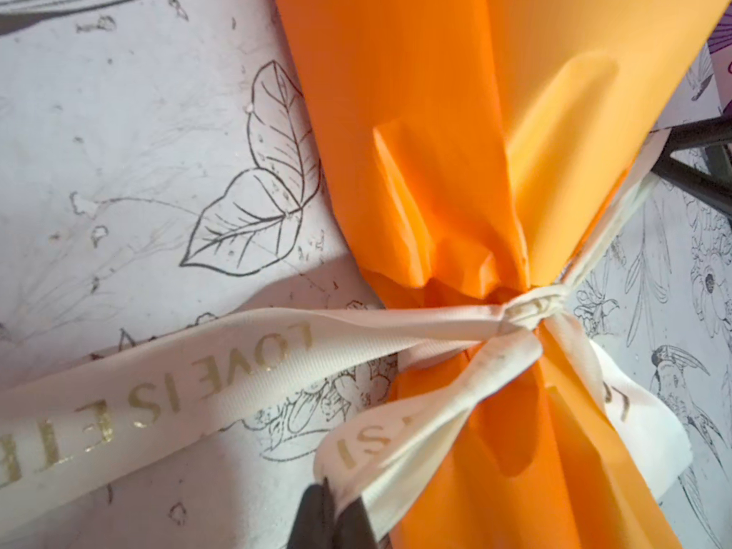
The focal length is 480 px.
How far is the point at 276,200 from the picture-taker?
138mm

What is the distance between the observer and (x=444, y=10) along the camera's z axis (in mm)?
98

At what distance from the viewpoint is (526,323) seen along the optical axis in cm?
13.2

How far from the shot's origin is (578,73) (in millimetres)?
101

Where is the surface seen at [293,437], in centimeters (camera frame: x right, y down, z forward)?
(-2.1, 4.2, 13.6)

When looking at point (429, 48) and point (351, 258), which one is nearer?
point (429, 48)

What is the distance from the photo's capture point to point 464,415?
11.3 centimetres

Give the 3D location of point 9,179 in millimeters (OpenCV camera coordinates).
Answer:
(-75, -19, 94)

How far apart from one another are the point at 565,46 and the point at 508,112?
0.01 meters

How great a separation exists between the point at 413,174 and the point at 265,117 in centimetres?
4.8

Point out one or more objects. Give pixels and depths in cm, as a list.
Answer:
- cream ribbon (86, 424): 10.0 cm

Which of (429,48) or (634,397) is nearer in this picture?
(429,48)

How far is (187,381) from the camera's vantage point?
0.375ft

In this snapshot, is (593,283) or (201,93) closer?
(201,93)

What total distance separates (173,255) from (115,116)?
1.34 inches

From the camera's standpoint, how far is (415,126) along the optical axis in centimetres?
11.5

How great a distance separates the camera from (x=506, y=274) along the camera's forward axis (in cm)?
12.8

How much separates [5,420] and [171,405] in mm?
32
